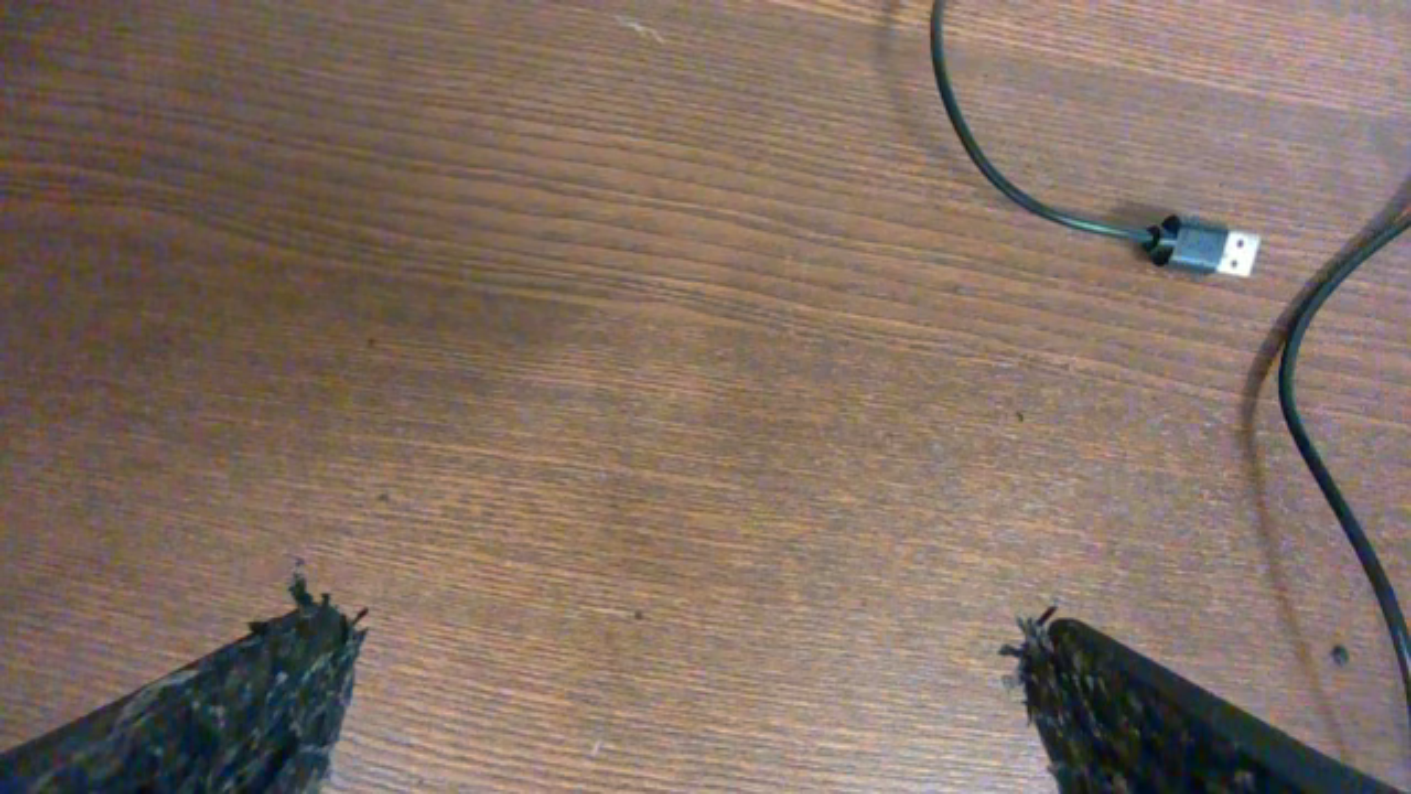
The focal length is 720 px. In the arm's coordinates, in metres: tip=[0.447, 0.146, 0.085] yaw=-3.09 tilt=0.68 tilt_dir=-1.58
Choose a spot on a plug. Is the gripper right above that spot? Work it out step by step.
Plug: pixel (1211, 250)
Going straight down, the gripper lands at: (685, 606)
Gap right in the picture: about 0.152 m
Gap up in the picture: about 0.102 m
Picture right, in the arm's axes = (cos(yaw), sin(yaw)) = (cos(-3.09), sin(-3.09)) = (-0.999, -0.052)
Picture up, in the arm's axes = (-sin(yaw), cos(yaw)) = (0.052, -0.999)
Move = gap right * picture right + gap up * picture up = 0.152 * (-0.999, -0.052) + 0.102 * (0.052, -0.999) = (-0.147, -0.110) m
Target = tip + move = (0.447, 0.146) + (-0.147, -0.110) = (0.300, 0.036) m
Distance to move = sqrt((-0.147)^2 + (-0.110)^2) = 0.184 m
Lined up (within 0.02 m)? 0.184 >= 0.02, so no
